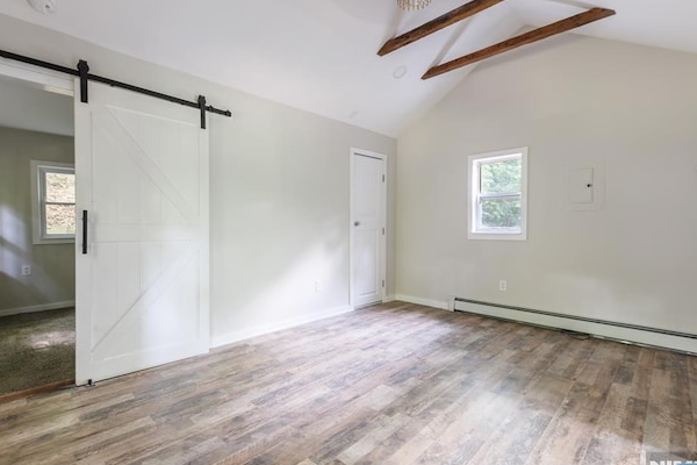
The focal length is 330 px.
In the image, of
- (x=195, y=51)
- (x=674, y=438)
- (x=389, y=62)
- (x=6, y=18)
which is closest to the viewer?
(x=674, y=438)

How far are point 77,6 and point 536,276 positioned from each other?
485cm

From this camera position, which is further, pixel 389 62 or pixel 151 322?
pixel 389 62

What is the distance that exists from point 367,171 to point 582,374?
3372 millimetres

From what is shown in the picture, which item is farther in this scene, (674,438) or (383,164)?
(383,164)

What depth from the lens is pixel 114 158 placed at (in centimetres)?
258

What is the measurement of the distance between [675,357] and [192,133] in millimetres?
4776

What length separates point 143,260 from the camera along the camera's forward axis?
273 centimetres

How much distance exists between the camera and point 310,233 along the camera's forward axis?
4.07 m

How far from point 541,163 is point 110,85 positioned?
14.1 feet

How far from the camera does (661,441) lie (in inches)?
70.5

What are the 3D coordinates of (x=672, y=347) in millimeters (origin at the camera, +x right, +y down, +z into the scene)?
(3055, 1081, 3132)

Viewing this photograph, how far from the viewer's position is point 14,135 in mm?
4446

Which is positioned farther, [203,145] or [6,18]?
[203,145]

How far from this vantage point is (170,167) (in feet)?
9.36

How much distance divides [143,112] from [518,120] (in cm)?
399

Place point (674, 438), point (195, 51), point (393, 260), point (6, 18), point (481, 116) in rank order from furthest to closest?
1. point (393, 260)
2. point (481, 116)
3. point (195, 51)
4. point (6, 18)
5. point (674, 438)

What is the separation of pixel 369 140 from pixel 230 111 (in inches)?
84.0

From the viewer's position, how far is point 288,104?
376 cm

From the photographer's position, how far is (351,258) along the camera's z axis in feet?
15.0

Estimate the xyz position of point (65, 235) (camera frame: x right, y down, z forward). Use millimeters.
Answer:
(-4139, 42, 4866)

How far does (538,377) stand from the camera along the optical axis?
8.49 feet

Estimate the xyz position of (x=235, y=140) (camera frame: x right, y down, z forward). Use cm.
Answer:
(-113, -92, 331)
